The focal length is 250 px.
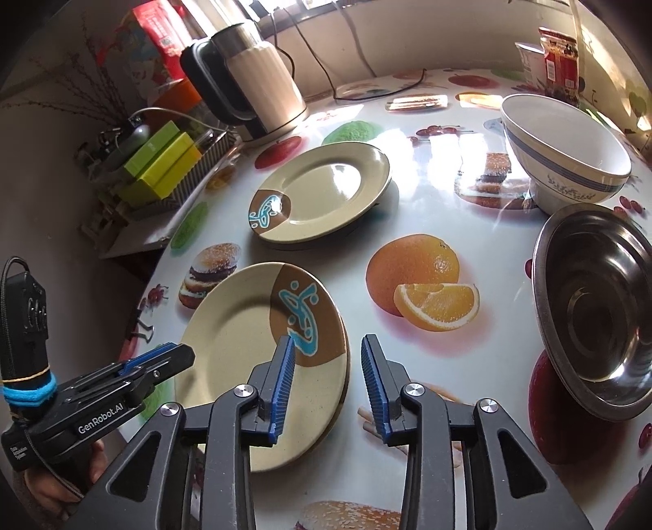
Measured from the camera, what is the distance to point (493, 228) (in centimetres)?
15.1

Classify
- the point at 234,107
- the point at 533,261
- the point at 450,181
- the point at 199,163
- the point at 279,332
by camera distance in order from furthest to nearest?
the point at 199,163 > the point at 234,107 > the point at 450,181 > the point at 279,332 > the point at 533,261

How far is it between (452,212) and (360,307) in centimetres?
10.3

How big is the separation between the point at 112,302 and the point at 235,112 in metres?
0.930

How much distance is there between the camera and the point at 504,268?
134 millimetres

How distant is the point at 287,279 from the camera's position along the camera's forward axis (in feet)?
0.544

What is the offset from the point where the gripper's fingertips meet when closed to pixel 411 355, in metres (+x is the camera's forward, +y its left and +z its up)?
(0.005, -0.049, -0.009)

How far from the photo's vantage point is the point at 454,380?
4.60 inches

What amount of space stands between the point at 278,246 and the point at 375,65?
1.765 feet

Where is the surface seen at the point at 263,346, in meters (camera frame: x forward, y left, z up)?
(0.158, 0.041, -0.046)

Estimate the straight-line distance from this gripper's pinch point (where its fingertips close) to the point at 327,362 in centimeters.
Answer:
0.9

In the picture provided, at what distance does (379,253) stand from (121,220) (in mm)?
857

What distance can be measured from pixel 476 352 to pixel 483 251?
0.070m

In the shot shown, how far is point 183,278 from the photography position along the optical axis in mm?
276

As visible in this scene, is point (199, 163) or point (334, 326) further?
point (199, 163)

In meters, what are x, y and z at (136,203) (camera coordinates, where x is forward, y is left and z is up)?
(0.496, 0.493, 0.192)

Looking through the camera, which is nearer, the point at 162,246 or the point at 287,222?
the point at 287,222

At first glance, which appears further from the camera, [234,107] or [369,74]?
[369,74]

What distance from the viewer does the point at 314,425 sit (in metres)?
0.114

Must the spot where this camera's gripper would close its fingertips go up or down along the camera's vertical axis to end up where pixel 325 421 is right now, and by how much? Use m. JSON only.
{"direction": "down", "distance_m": 0.037}

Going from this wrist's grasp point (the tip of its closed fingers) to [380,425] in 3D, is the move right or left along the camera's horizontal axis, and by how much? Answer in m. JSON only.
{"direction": "right", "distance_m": 0.017}

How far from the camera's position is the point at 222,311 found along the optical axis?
7.23 inches

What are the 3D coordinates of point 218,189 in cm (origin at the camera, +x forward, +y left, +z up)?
(36.3, 17.4, 14.2)

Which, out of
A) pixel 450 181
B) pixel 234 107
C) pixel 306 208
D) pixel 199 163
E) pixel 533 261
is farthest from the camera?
pixel 199 163

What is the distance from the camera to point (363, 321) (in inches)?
6.22

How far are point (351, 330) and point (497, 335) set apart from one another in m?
0.092

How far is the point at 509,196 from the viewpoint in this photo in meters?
0.157
